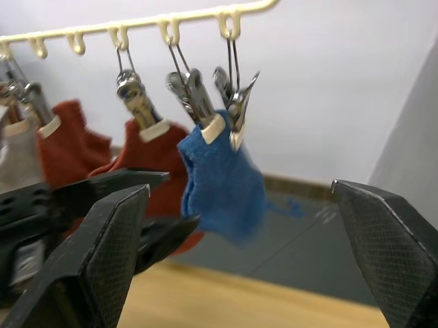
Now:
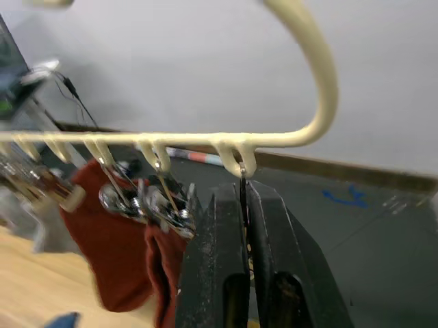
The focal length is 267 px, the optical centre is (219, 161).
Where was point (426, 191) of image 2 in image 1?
hidden
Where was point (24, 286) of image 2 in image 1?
out of view
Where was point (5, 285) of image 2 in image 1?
out of view
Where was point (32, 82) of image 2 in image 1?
out of view
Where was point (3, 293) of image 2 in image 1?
out of view
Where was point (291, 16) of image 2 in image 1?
out of view
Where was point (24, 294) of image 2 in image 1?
out of view
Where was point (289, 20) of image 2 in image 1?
out of view
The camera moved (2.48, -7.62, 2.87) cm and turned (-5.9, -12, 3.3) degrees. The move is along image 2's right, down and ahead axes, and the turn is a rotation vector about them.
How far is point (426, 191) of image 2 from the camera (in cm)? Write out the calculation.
In image 1: hidden, so can't triangulate
Depth by eye: about 94.7 cm
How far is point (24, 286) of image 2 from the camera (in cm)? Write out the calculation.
In image 1: out of view, so can't triangulate
Depth by eye: about 38.4 cm
